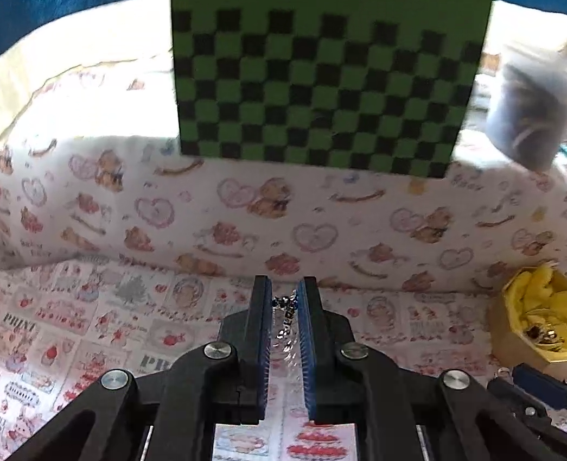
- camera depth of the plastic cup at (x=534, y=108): 7.8 inches
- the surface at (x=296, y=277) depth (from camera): 11.9 inches
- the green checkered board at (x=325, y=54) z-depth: 5.9 inches
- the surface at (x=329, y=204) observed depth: 9.6 inches
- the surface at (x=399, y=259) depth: 11.0 inches
